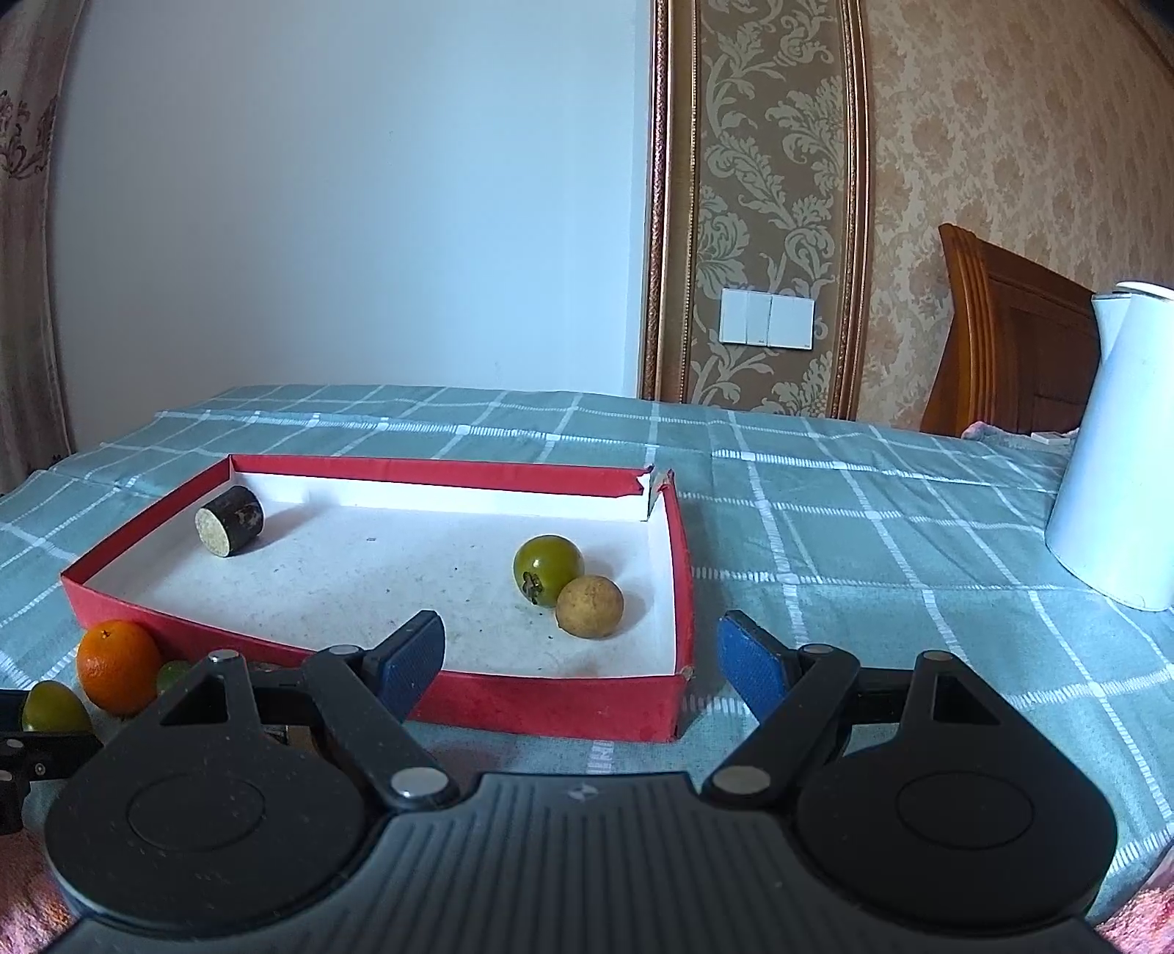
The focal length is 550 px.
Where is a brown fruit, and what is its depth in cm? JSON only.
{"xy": [588, 607], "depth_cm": 23.7}
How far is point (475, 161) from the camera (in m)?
0.779
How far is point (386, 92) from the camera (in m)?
0.708
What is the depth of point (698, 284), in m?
0.812
